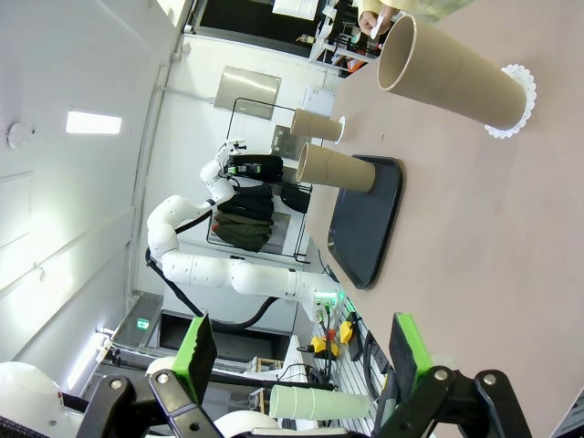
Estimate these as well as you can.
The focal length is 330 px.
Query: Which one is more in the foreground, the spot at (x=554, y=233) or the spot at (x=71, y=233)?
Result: the spot at (x=554, y=233)
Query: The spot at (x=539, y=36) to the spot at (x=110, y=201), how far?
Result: 381.9 cm
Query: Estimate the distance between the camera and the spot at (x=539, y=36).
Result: 25.3 cm
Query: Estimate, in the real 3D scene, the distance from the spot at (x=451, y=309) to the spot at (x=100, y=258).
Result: 374.4 cm
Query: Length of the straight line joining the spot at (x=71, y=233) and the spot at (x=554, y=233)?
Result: 326.4 cm
